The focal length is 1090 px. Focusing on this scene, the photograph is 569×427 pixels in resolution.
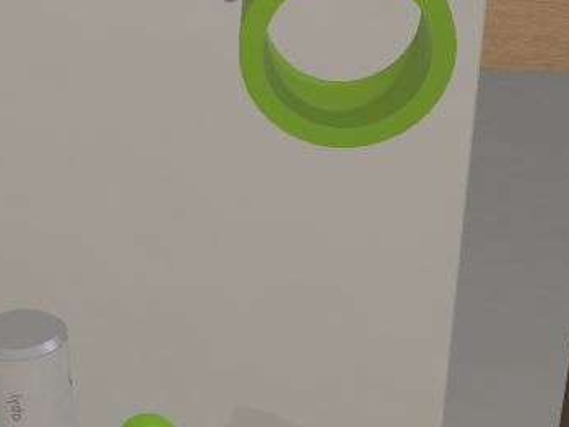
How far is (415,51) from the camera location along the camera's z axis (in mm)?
527

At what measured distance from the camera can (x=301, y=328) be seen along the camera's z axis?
0.902 meters

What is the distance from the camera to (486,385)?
2.022 metres

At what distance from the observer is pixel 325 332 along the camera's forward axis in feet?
2.942
